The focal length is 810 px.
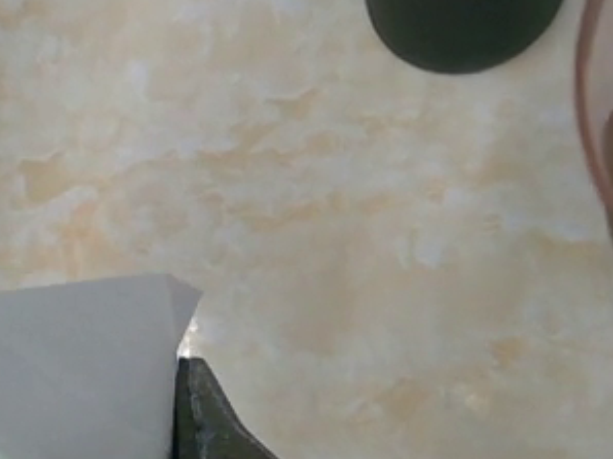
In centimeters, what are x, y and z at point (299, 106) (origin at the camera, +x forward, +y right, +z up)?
(40.9, -0.5, 6.1)

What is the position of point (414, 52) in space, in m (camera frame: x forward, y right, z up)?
(0.384, 0.048, 0.081)

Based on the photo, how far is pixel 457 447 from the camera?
1.155ft

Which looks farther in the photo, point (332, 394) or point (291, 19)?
point (291, 19)

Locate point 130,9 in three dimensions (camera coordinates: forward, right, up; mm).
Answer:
(452, -100, 124)

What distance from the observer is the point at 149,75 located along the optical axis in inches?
17.25

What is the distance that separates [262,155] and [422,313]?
4.41 inches

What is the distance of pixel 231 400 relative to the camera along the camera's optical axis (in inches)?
15.11

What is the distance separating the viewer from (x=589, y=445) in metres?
0.34

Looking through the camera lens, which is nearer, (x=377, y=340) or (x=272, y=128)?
(x=377, y=340)

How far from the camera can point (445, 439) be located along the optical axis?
0.35 m

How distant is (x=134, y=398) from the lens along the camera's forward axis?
114mm

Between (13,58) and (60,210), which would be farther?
(13,58)

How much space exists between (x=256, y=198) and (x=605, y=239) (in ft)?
0.52

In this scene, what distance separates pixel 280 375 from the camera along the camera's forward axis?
380 millimetres

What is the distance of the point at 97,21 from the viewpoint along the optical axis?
456 millimetres

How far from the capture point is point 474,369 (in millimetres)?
357

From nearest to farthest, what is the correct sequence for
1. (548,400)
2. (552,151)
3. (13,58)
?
(548,400), (552,151), (13,58)

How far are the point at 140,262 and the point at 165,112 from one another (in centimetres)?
8.2

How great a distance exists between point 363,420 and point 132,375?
26.2cm

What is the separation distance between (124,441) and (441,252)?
288mm

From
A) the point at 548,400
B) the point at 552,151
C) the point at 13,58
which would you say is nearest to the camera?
the point at 548,400

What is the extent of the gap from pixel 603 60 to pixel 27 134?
0.36 meters
